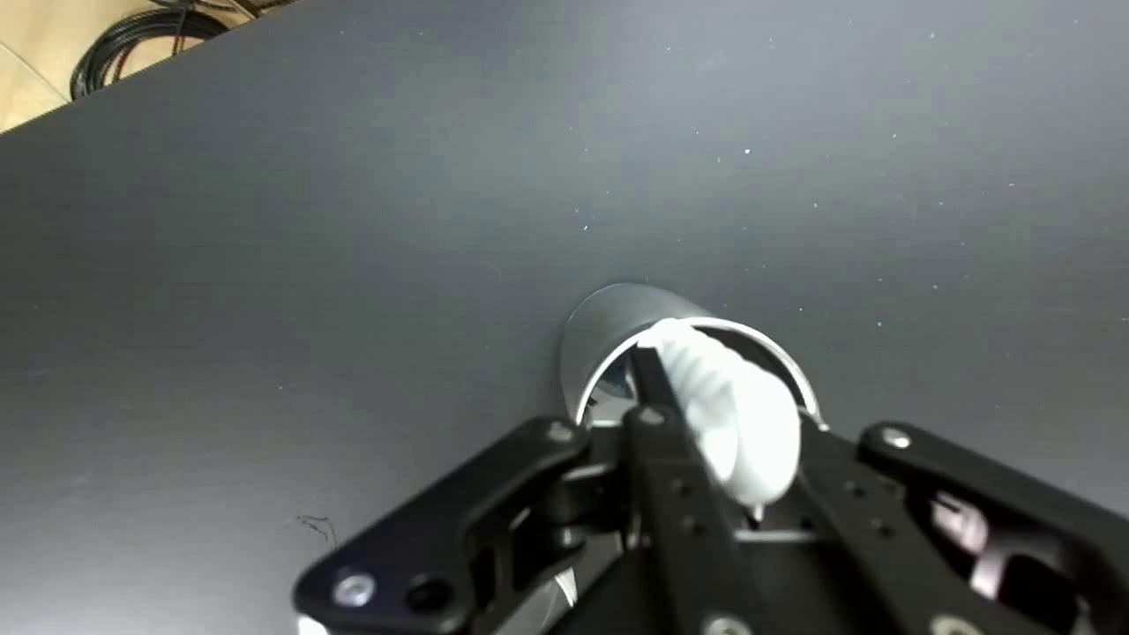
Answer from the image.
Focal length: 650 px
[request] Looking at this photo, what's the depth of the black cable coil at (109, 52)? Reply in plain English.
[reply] Roughly 1183 mm from the viewpoint.
